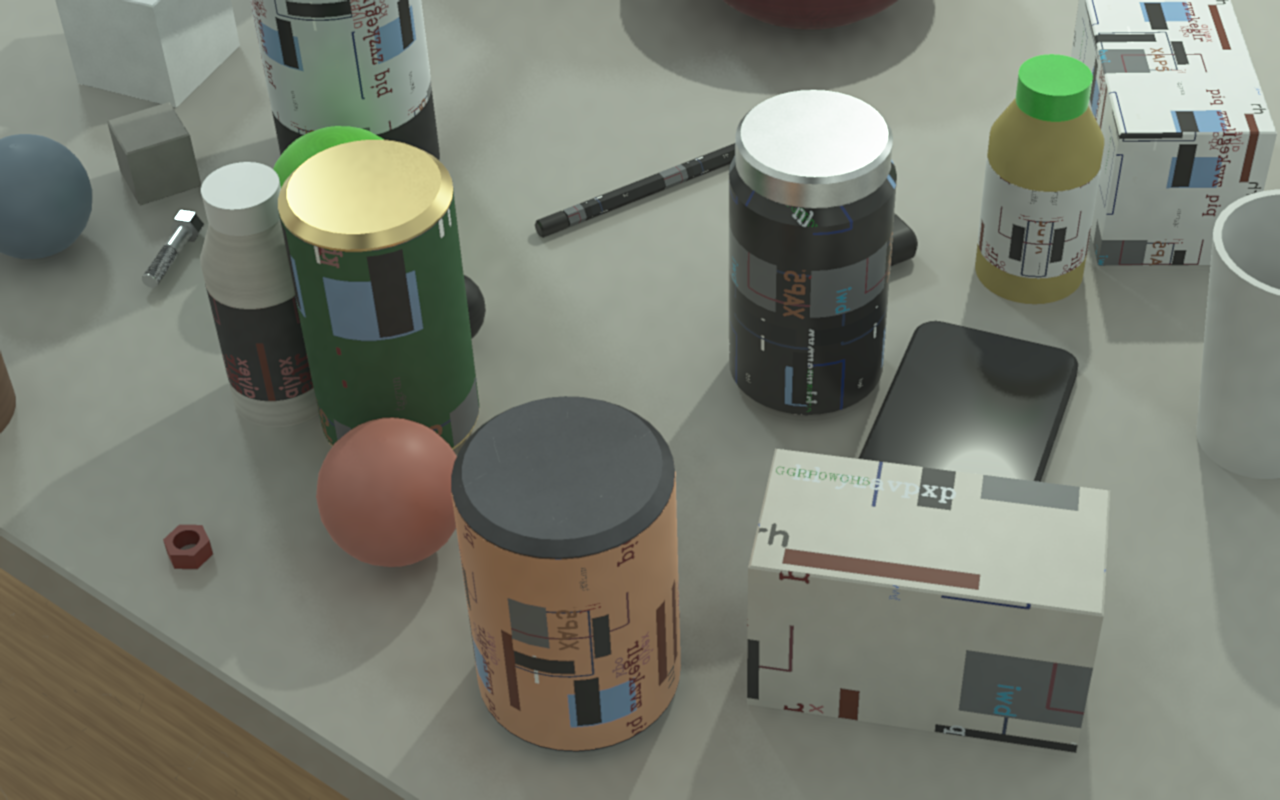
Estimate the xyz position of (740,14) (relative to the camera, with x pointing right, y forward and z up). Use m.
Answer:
(0.053, 1.039, 0.204)

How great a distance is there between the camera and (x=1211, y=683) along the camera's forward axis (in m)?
0.71

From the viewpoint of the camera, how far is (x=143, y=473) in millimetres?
804

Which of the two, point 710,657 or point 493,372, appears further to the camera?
point 493,372

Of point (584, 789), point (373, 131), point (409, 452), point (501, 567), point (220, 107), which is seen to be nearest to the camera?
point (501, 567)

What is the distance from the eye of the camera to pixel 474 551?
0.64 meters

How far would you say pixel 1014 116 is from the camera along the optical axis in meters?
0.82

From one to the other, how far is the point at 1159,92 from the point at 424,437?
35.7 cm

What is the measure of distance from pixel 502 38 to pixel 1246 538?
0.47m

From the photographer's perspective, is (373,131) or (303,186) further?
(373,131)

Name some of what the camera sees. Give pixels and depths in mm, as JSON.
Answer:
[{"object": "box", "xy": [927, 598], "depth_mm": 649}]

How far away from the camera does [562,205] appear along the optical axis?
36.40 inches

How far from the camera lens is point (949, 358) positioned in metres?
0.83

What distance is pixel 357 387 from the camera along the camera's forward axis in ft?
2.52

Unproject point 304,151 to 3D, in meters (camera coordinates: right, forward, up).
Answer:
(-0.146, 0.853, 0.108)

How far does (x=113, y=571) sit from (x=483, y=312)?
7.46 inches

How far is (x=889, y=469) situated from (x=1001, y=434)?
12.1 cm

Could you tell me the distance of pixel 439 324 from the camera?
2.486 ft
